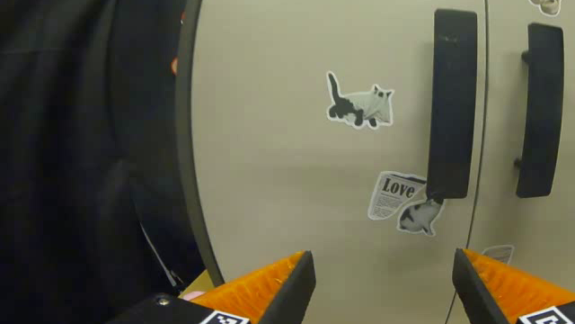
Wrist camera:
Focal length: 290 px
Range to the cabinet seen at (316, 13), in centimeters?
Roughly 19.8 cm

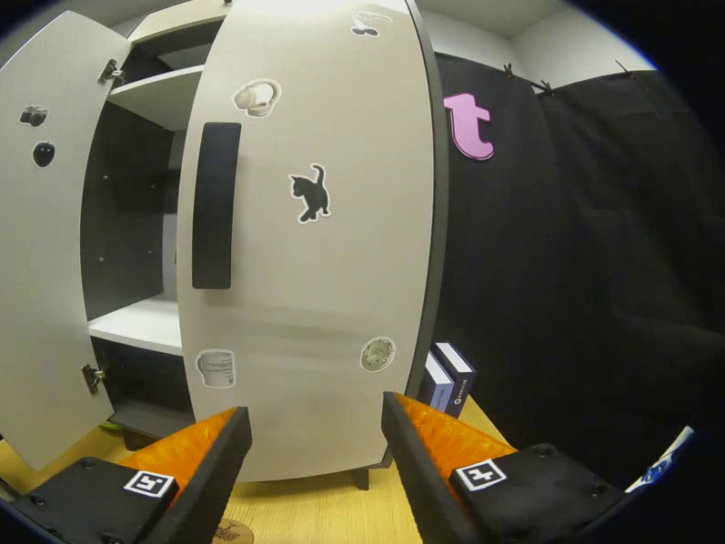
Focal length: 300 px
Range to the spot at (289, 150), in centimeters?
Roughly 17.7 cm

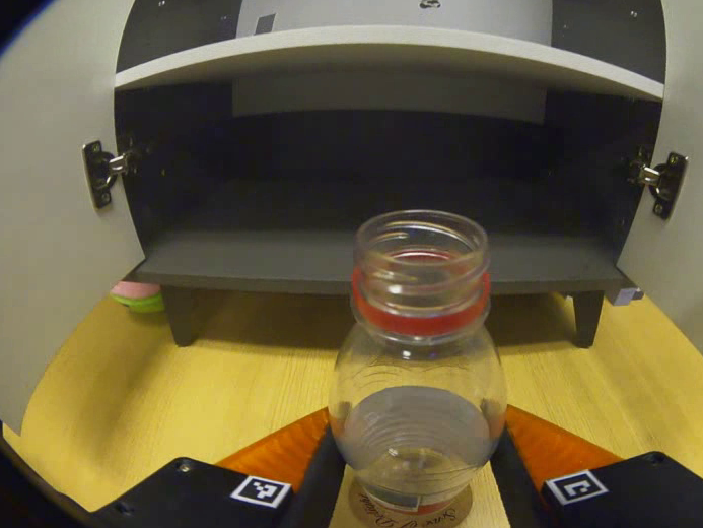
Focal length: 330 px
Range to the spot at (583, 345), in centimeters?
Roughly 28.7 cm

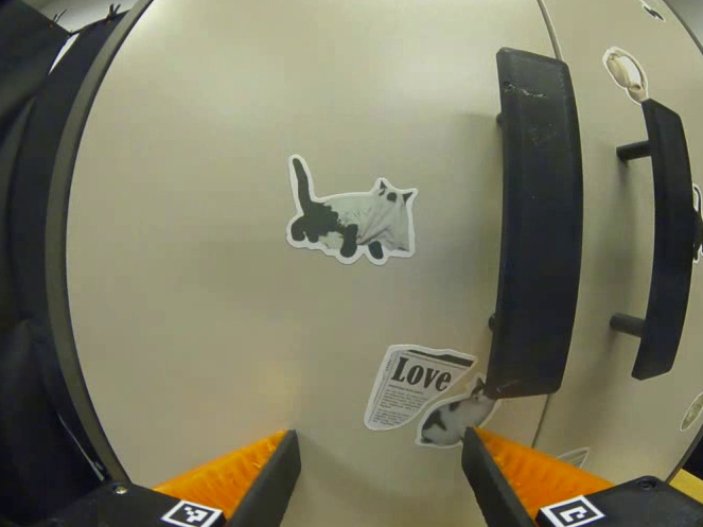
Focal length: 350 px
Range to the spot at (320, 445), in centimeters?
Roughly 14.2 cm

